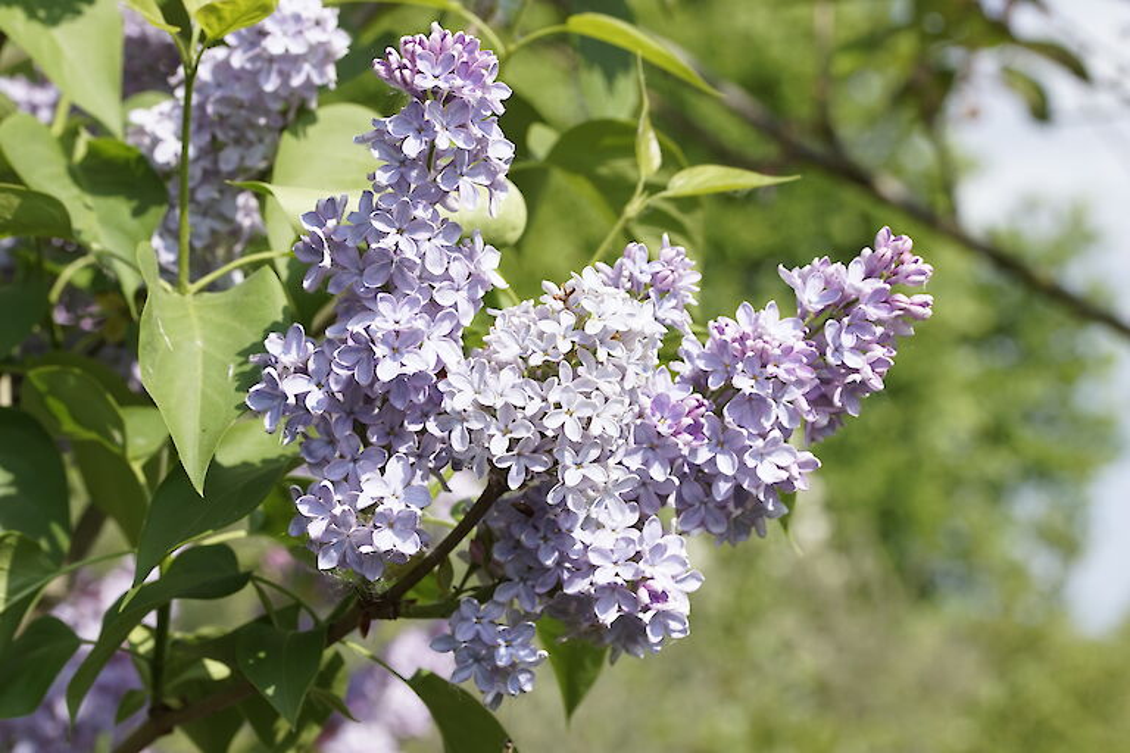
- Tell me the distance between the camera and the lilac flower cluster at column 548, row 391. Tell me briefly.
- 53.9 cm or so.
- Need depth of the green stem at column 183, row 171 from the camera. Tell me briefly.
- 64.5 cm, roughly.
- Give me the depth of the green leaf at column 203, row 358. Answer in a sentence.
- I'd estimate 58.9 cm.
